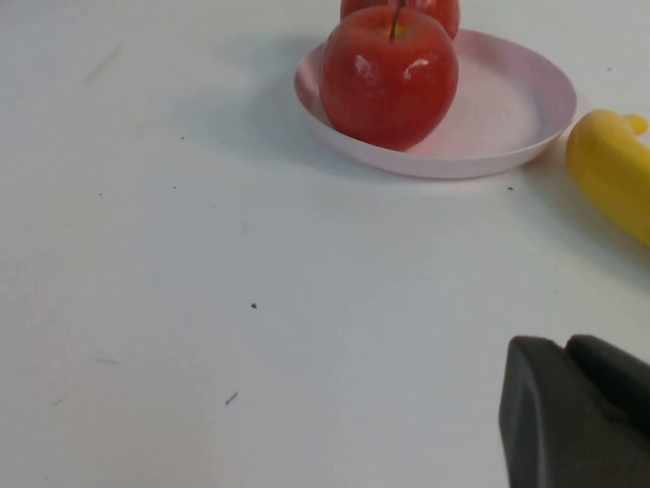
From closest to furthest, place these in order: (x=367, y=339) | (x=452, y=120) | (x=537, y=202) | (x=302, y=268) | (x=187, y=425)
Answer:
(x=187, y=425), (x=367, y=339), (x=302, y=268), (x=537, y=202), (x=452, y=120)

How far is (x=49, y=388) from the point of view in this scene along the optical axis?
253mm

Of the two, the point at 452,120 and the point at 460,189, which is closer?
the point at 460,189

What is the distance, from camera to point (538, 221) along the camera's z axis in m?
0.334

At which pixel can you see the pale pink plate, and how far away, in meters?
[509,111], 0.414 meters

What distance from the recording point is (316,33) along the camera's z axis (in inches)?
20.36

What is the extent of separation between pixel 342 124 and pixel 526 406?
0.932 feet

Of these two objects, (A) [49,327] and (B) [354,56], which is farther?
(B) [354,56]

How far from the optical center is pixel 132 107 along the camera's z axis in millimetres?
423

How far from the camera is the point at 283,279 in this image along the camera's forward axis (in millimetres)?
300

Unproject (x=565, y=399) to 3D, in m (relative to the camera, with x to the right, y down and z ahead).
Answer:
(0.034, 0.020, 0.086)

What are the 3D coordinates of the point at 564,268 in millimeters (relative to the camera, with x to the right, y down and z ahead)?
(120, 8, 306)

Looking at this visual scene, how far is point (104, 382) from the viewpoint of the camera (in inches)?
10.04

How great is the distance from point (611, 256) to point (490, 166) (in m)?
0.081

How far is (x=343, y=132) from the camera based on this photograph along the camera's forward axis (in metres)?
0.367

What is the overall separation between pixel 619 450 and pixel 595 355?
3.3cm

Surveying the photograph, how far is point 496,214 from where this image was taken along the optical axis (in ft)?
1.109

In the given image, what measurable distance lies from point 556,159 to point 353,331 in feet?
0.620
